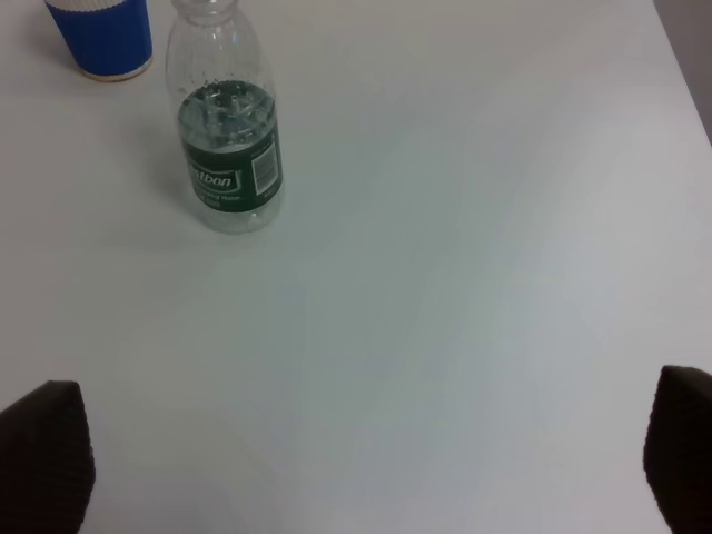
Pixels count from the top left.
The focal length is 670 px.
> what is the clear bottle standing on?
a white tabletop
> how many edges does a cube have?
a cube has twelve edges.
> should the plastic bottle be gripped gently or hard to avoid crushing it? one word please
gently
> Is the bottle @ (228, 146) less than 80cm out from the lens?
Yep.
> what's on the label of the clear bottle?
it's a dark green label with white lettering and a barcode panel.
